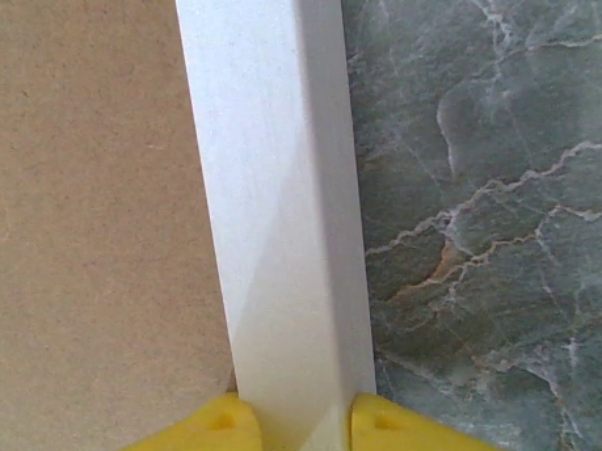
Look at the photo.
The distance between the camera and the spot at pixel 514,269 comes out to 9.2 centimeters.
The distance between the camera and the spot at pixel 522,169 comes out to 8.7 centimeters.
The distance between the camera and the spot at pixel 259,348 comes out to 8.4 centimeters.
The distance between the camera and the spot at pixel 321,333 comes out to 8.1 centimeters.
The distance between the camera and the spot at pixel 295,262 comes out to 8.0 centimeters.
